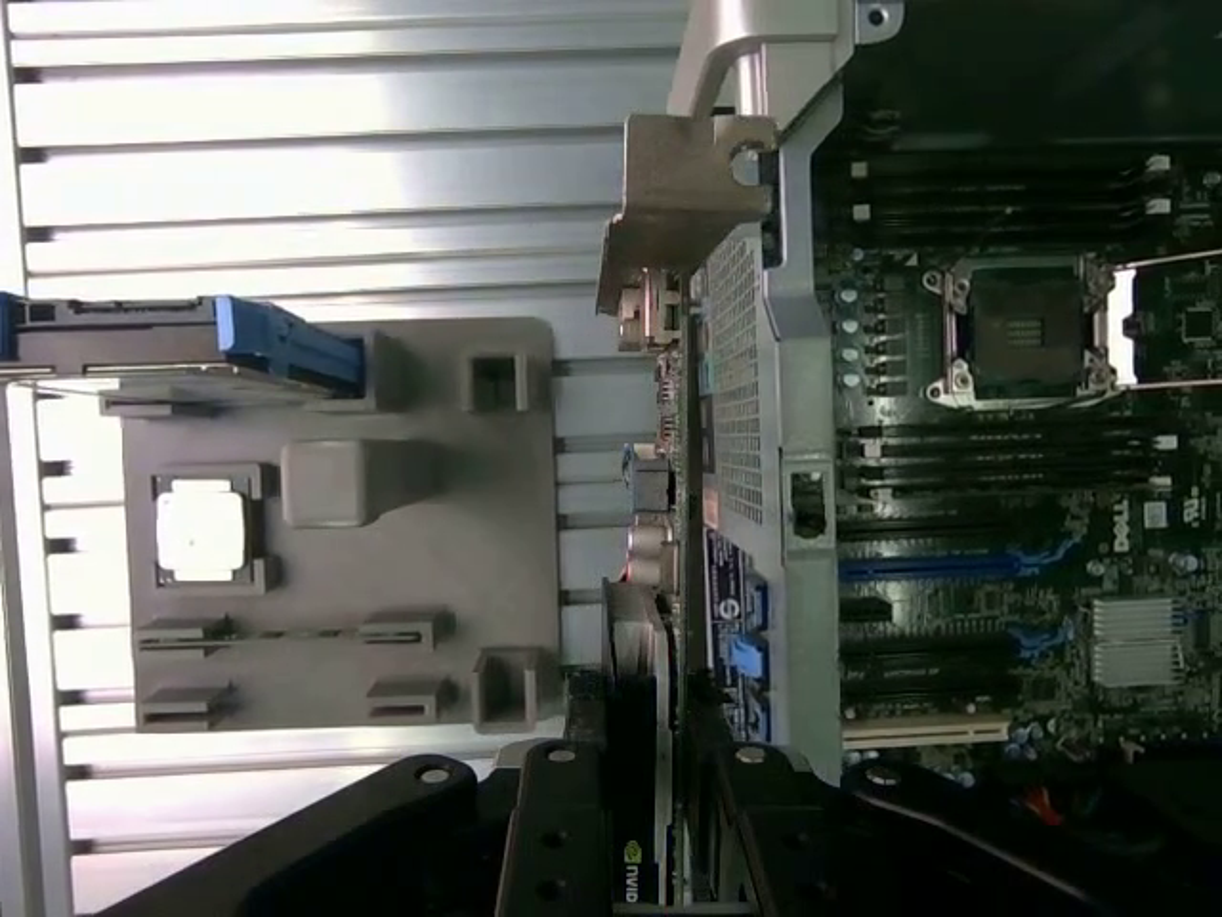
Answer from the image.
Query: width of the CPU socket at (1024, 319)?
a: 172 mm
b: 118 mm
c: 81 mm
Result: c
Query: In this picture, how far from the camera is the CPU socket at (1024, 319)?
a: 374 mm
b: 247 mm
Result: a
